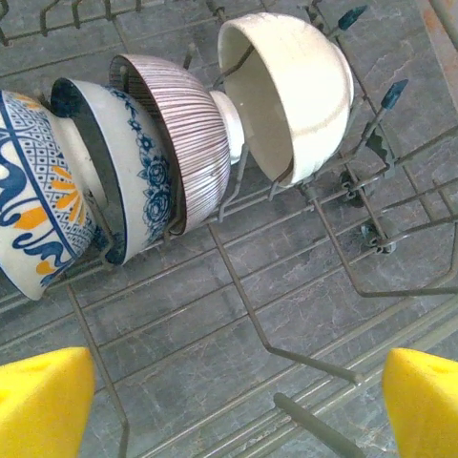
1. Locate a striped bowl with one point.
[173, 134]
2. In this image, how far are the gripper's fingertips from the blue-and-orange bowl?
~12.8 cm.
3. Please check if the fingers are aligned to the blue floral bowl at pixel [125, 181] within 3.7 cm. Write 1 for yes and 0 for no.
0
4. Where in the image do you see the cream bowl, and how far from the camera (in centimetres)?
[297, 91], 20.0 cm
